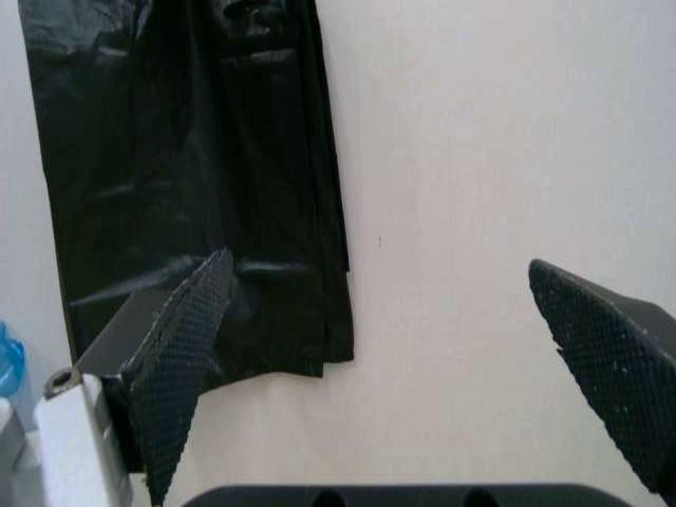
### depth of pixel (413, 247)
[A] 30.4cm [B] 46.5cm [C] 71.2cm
[B] 46.5cm

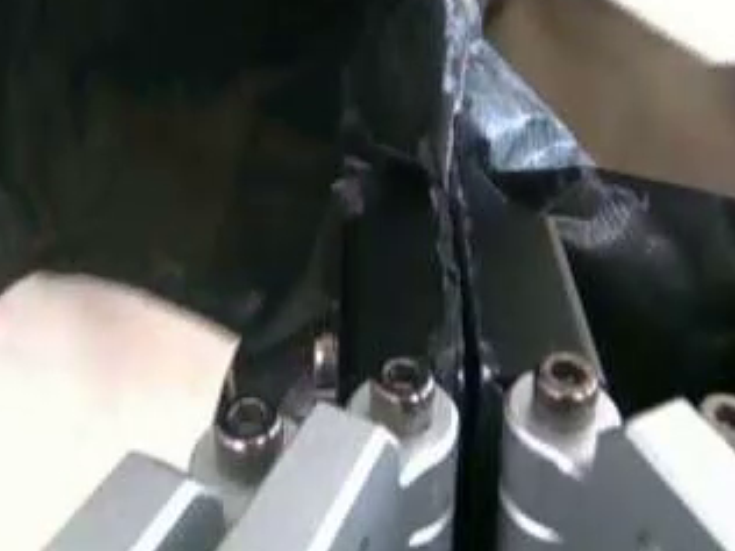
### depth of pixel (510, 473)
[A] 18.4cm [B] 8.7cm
[B] 8.7cm

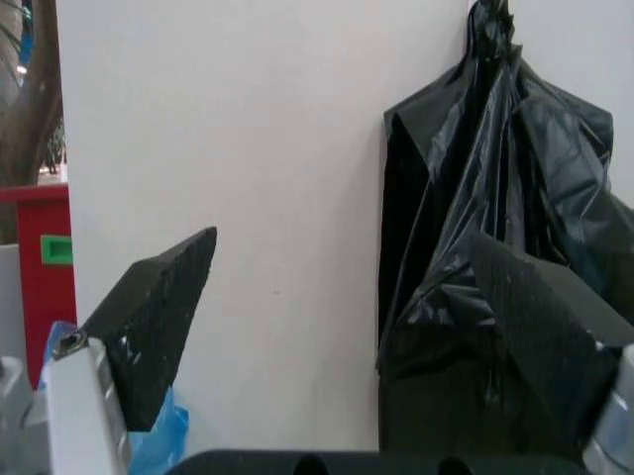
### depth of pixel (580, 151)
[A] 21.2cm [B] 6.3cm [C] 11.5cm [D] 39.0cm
[D] 39.0cm

